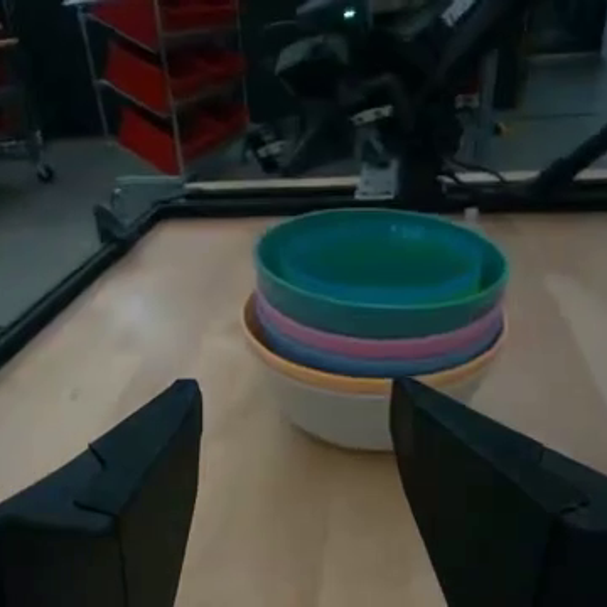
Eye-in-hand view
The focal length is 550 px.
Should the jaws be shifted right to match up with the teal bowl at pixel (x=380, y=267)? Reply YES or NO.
YES
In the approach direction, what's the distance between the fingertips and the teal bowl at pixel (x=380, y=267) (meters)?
approximately 0.282 meters
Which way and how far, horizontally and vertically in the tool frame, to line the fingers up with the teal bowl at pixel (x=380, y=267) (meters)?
right by 0.079 meters, then down by 0.050 meters
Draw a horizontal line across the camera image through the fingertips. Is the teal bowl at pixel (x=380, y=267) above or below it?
above
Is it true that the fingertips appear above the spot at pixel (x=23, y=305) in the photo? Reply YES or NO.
NO
